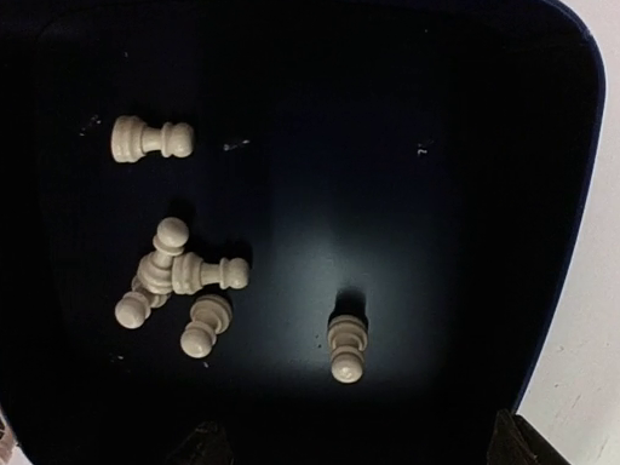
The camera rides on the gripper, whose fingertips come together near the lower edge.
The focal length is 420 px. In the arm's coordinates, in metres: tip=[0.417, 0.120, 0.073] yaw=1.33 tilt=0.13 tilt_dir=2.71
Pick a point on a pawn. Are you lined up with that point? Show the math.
Pawn: at (135, 138)
Going straight down, the gripper lands at: (353, 312)
Offset right in the picture ~ -0.072 m
Offset up in the picture ~ 0.070 m
Picture right, in the arm's axes = (cos(yaw), sin(yaw)) = (cos(1.33), sin(1.33)) = (0.238, 0.971)
Picture up, in the arm's axes = (-sin(yaw), cos(yaw)) = (-0.971, 0.238)
Move = offset right * picture right + offset up * picture up = -0.072 * (0.238, 0.971) + 0.070 * (-0.971, 0.238) = (-0.085, -0.053) m
New position = tip + move = (0.417, 0.120) + (-0.085, -0.053) = (0.332, 0.067) m
Length of the move = sqrt((-0.085)**2 + (-0.053)**2) = 0.100 m
Lined up (within 0.02 m)? 0.100 >= 0.02, so no
